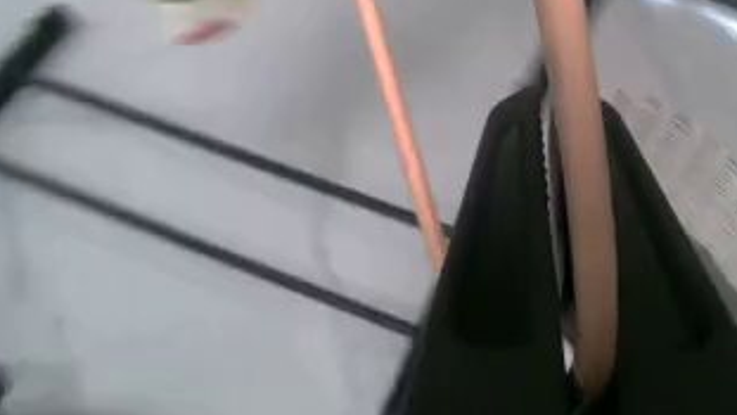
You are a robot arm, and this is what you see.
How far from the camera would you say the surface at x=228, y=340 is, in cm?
I'd say 108.8cm.

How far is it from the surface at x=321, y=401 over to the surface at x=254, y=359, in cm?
I'd say 10.5cm.

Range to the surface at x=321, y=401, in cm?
106.7cm.

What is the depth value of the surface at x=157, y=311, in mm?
Estimated at 1094mm.

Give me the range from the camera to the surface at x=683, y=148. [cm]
81.6cm, roughly.

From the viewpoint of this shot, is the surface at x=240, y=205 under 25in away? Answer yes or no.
no

